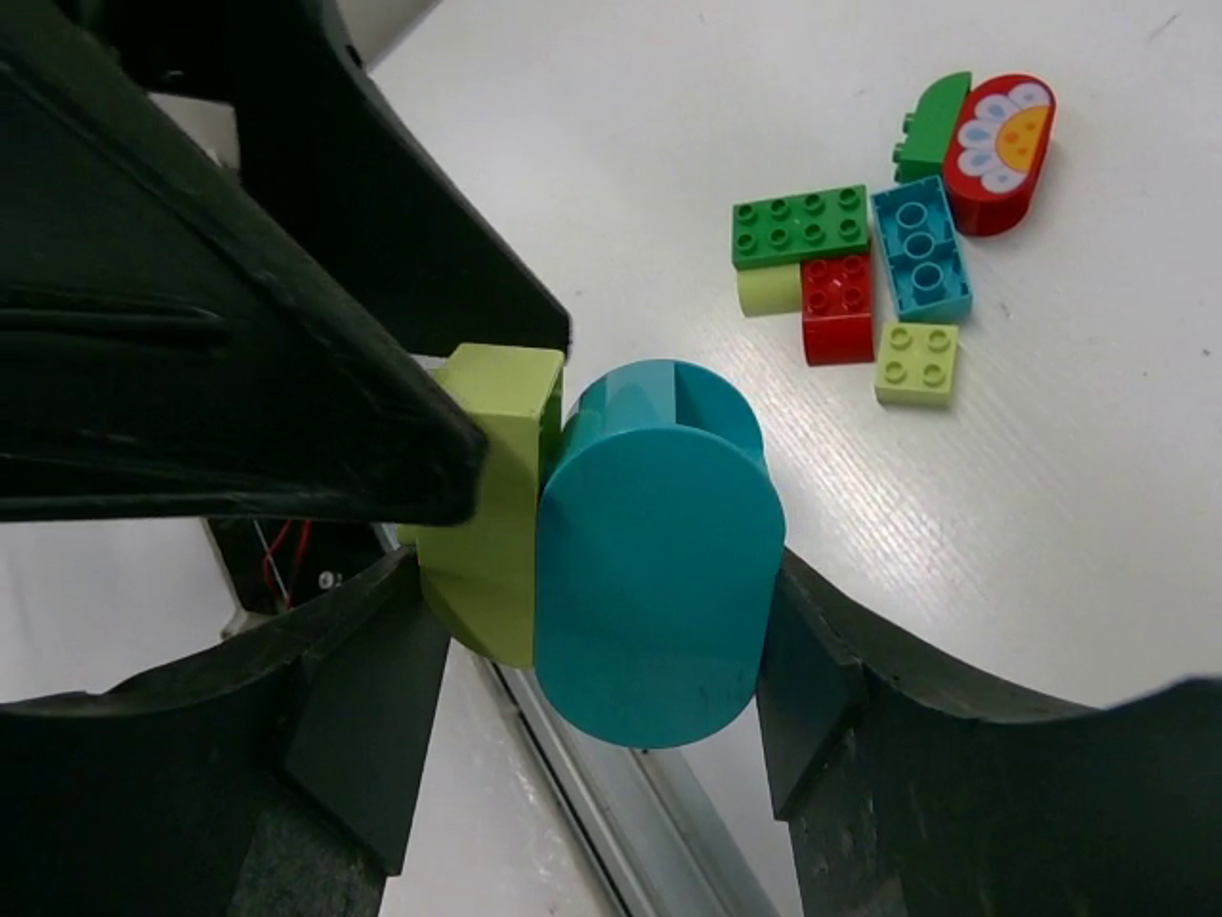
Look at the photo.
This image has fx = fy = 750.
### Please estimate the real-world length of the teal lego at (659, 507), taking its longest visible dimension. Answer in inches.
I'd say 2.7 in.

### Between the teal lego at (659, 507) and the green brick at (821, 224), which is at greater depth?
The farther one is the green brick.

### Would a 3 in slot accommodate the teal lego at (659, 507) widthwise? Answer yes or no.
Yes

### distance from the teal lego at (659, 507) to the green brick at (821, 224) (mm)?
I get 275 mm.

